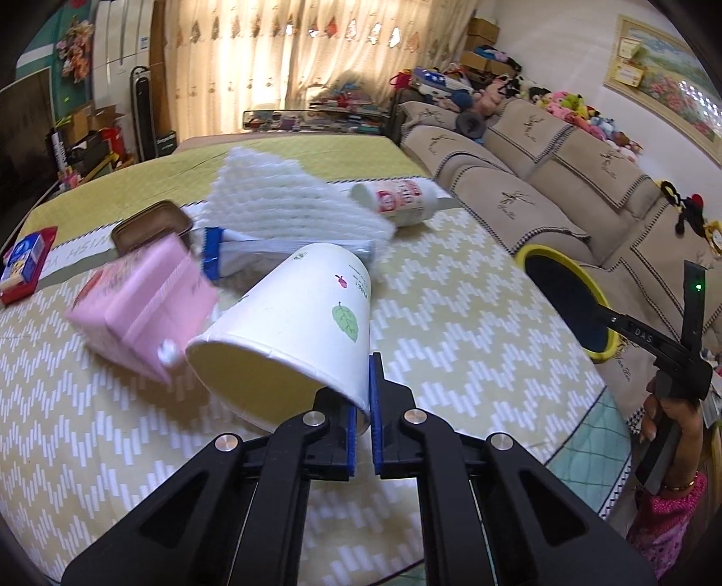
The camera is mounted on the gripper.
| camera-nearest of the surface at (347, 348) and the surface at (326, 122) | surface at (347, 348) |
| line length the surface at (217, 92) to the surface at (285, 445) (cm) | 278 |
| the surface at (217, 92) camera distance (cm) | 172 |
